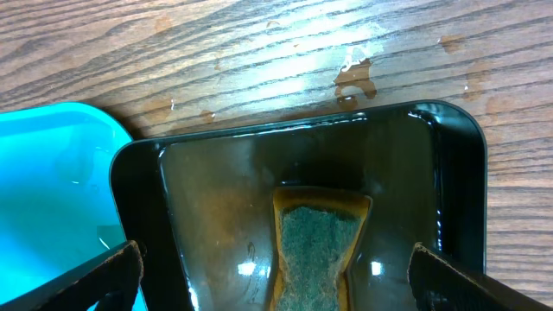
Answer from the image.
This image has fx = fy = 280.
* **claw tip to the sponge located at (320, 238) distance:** 64 mm.
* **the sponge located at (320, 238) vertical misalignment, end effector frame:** Down 34 mm.
